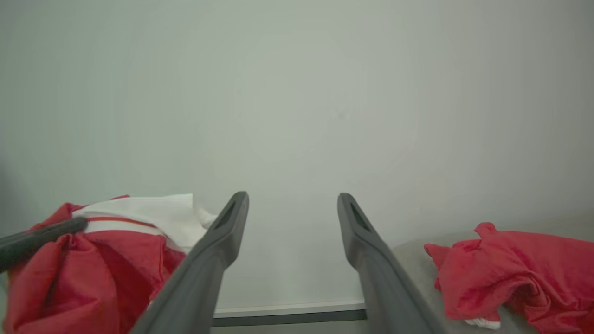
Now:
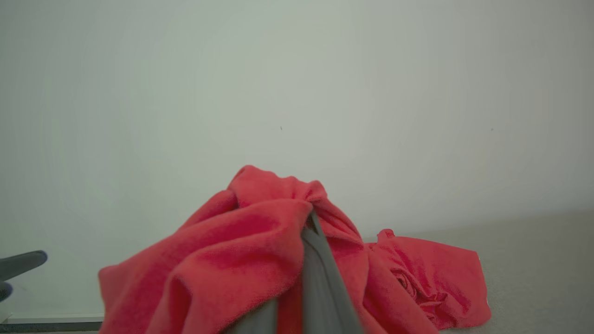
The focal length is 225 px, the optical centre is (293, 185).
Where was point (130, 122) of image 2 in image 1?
[191, 124]
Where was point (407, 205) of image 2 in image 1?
[491, 194]
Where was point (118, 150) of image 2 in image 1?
[181, 153]
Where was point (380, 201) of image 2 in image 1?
[458, 191]
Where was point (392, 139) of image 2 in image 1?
[472, 118]
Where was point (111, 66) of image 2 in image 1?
[170, 70]
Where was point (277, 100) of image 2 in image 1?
[336, 86]
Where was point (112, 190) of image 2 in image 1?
[178, 192]
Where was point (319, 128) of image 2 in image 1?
[385, 112]
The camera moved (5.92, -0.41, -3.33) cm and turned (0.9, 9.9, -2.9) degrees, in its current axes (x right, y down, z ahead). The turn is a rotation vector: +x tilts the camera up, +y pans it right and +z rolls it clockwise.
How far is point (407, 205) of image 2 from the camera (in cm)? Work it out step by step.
Same point in image 1: (491, 194)
Lens distortion: too large to triangulate
Depth by eye ≈ 63.4 cm
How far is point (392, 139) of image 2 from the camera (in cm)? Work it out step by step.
Same point in image 1: (472, 118)
Lens distortion: too large to triangulate
Depth by eye ≈ 57.7 cm
